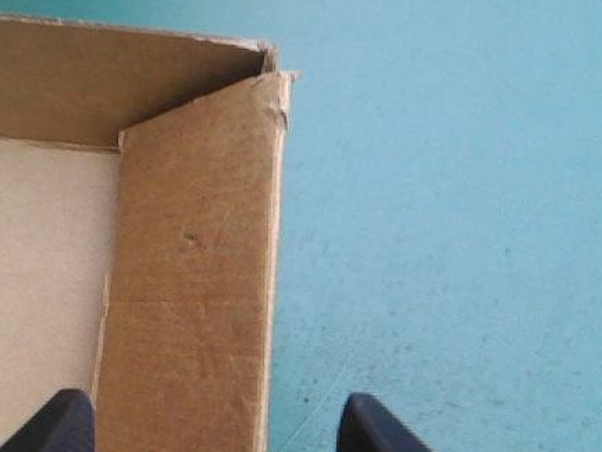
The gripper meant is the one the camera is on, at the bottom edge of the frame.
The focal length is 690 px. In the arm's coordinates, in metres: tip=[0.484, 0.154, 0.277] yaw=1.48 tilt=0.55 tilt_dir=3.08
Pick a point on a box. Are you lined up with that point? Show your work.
Box: at (18, 209)
Going straight down, the gripper lands at: (212, 411)
Offset right in the image ≈ -0.090 m
Offset up in the image ≈ 0.088 m
Image right, in the arm's axes = (cos(yaw), sin(yaw)) = (cos(1.48), sin(1.48)) = (0.091, 0.996)
Image up, in the arm's axes = (-sin(yaw), cos(yaw)) = (-0.996, 0.091)
Move = offset right * image right + offset up * image up = -0.090 * (0.091, 0.996) + 0.088 * (-0.996, 0.091) = (-0.096, -0.082) m
New position = tip + move = (0.484, 0.154) + (-0.096, -0.082) = (0.388, 0.072) m
Distance to move = sqrt((-0.096)^2 + (-0.082)^2) = 0.126 m
Lined up (within 0.02 m)? 0.126 >= 0.02, so no
